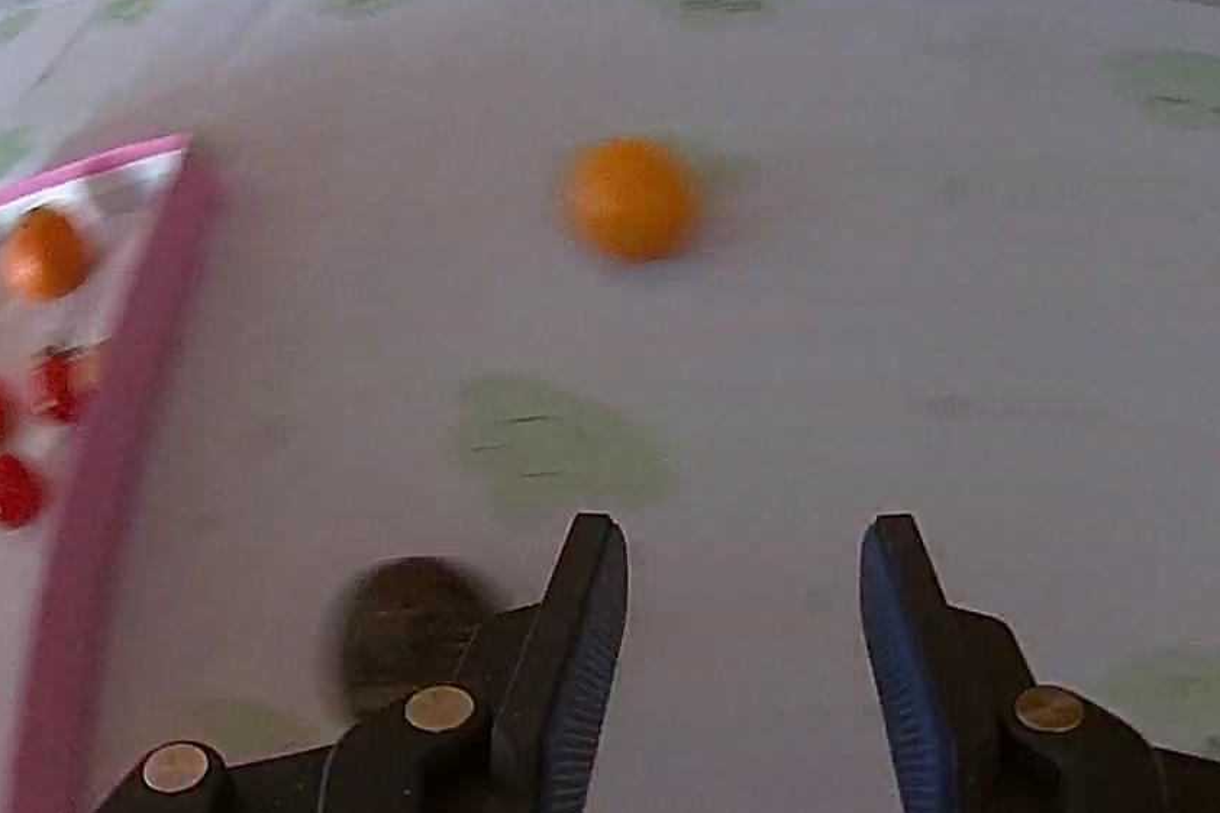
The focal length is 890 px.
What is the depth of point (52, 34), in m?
0.435
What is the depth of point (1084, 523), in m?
0.204
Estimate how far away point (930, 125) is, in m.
0.280
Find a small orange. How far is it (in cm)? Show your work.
Position in the image: (628, 196)
Edges: (630, 138), (630, 261)
Apparent span = 261 - 138 = 123 px
True span: about 3.6 cm
Depth = focal length * true span / apparent span = 890 * 3.6 / 123 = 26.0 cm
